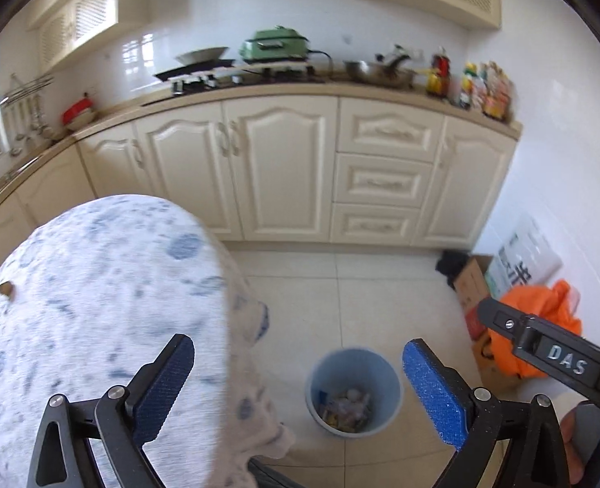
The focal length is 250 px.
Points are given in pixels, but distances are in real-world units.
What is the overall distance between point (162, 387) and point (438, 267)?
51.81 inches

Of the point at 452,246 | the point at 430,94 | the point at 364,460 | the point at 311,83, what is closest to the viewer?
the point at 364,460

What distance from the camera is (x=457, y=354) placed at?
80.4 cm

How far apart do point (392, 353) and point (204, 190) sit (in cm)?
99.2

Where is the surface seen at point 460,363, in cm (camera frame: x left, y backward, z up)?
(-62.8, -77.3, -44.3)

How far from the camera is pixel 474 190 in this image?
3.147 feet

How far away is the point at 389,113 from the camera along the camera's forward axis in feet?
2.595

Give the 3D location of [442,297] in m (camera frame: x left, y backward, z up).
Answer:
(-0.650, -1.021, -0.230)

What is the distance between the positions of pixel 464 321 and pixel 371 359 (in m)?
0.565

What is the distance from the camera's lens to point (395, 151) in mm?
890

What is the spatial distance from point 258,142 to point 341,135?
0.991 ft

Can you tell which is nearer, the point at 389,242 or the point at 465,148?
the point at 465,148

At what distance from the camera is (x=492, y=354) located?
0.685 meters

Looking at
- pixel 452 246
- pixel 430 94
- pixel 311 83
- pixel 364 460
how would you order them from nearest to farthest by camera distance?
pixel 364 460, pixel 311 83, pixel 430 94, pixel 452 246

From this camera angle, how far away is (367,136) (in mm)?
861

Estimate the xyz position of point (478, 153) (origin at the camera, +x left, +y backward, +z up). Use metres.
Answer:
(-0.740, -0.837, 0.397)

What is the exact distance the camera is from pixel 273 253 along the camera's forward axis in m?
1.229

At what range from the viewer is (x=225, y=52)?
3.012ft

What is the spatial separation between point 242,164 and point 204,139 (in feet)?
0.595

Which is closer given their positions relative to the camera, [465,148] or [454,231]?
[465,148]

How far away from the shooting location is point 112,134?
811 mm

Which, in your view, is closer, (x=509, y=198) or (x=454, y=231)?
(x=509, y=198)

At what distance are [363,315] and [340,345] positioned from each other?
0.549 feet
